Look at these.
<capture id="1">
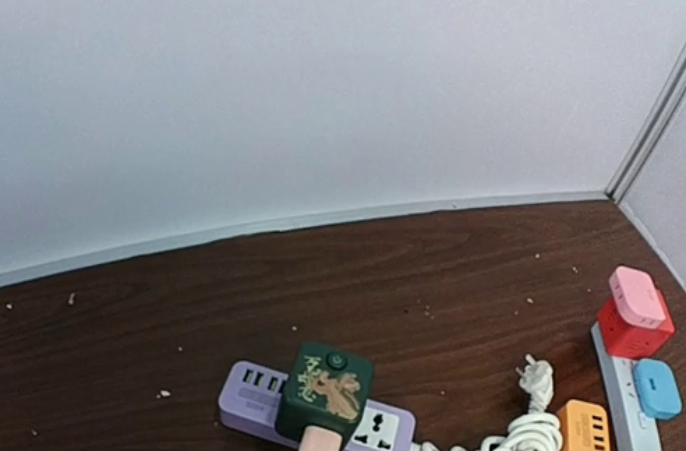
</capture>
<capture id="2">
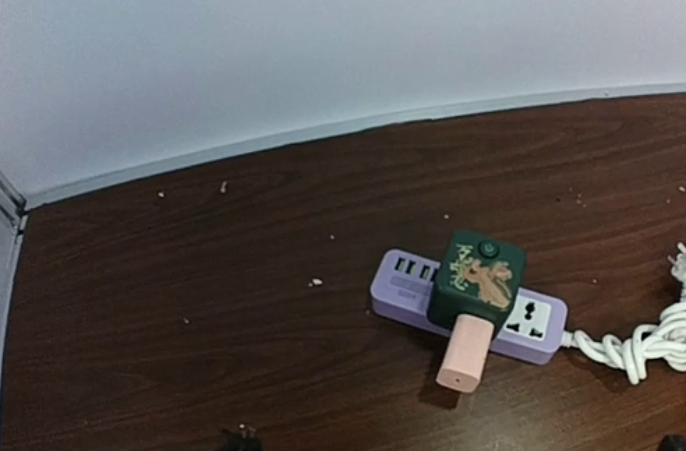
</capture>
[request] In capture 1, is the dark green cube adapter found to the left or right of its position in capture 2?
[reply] left
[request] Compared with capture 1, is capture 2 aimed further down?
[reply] yes
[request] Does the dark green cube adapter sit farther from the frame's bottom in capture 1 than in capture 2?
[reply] no
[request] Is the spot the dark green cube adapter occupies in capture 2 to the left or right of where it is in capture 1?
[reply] right
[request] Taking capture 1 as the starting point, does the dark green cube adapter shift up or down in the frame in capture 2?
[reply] up
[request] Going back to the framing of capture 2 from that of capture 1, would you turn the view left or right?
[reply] left
